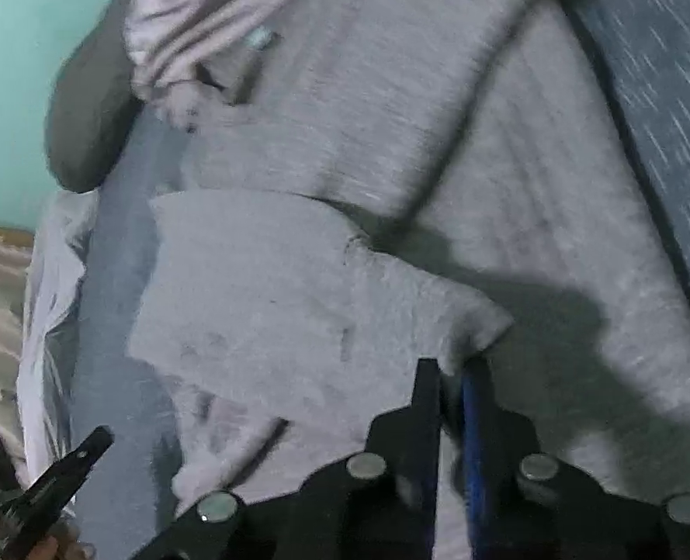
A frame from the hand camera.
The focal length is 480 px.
Q: What's the z-distance of the surface at (289,556) from the camera?
1. 120 millimetres
2. 242 millimetres
3. 487 millimetres
4. 60 millimetres
A: 4
Q: What's the z-distance of the surface at (240,256) from the camera?
1. 312 millimetres
2. 144 millimetres
3. 31 millimetres
4. 67 millimetres
A: 1
Q: What's the z-distance of the surface at (615,244) from the camera?
1. 79 millimetres
2. 128 millimetres
A: 2
Q: What's the z-distance of the surface at (351,241) from the camera?
1. 108 millimetres
2. 448 millimetres
3. 53 millimetres
4. 219 millimetres
A: 4
Q: What's the z-distance of the surface at (632,237) from the camera?
1. 123 millimetres
2. 195 millimetres
A: 1
Q: What's the z-distance of the surface at (507,50) from the camera?
1. 172 millimetres
2. 266 millimetres
A: 1
Q: depth from camera for the surface at (332,231)
1. 871 millimetres
2. 451 millimetres
3. 121 millimetres
4. 233 millimetres
A: 4
